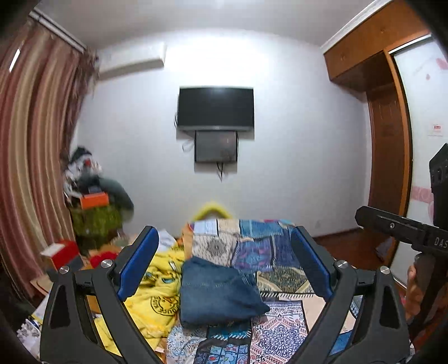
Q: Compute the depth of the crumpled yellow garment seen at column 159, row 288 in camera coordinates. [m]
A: 0.47
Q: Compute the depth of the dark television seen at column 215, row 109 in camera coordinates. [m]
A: 1.52
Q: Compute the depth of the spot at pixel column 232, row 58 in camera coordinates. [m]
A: 1.52
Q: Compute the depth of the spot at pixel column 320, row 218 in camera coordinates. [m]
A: 1.82
